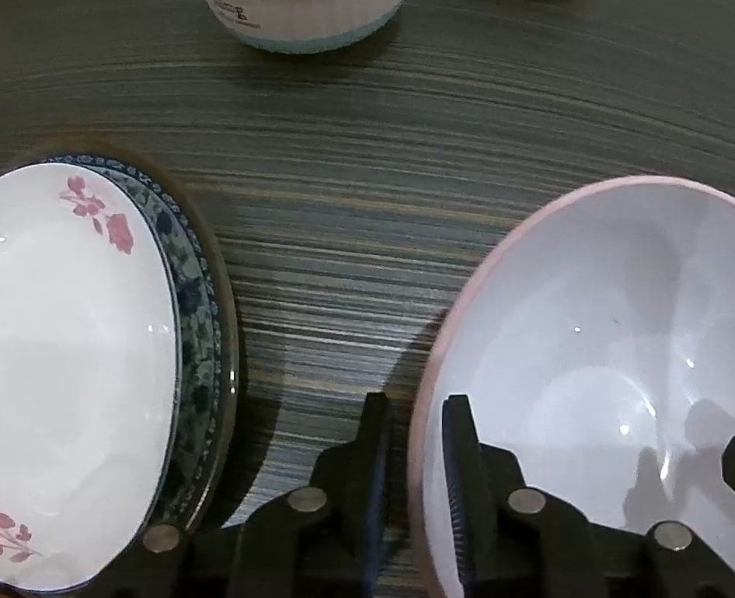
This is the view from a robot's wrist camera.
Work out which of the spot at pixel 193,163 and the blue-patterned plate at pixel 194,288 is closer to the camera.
the blue-patterned plate at pixel 194,288
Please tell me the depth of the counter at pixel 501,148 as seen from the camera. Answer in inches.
8.0 in
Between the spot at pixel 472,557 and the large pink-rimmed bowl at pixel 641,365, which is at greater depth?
the large pink-rimmed bowl at pixel 641,365
